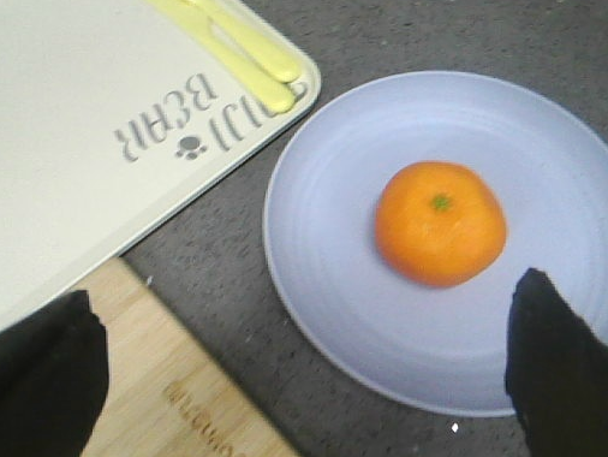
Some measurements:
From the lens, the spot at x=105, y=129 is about 16 inches away.
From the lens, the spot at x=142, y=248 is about 15 inches away.
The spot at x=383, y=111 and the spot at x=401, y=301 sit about 5 inches from each other.
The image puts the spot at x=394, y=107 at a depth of 16 inches.
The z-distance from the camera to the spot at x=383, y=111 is 16 inches.
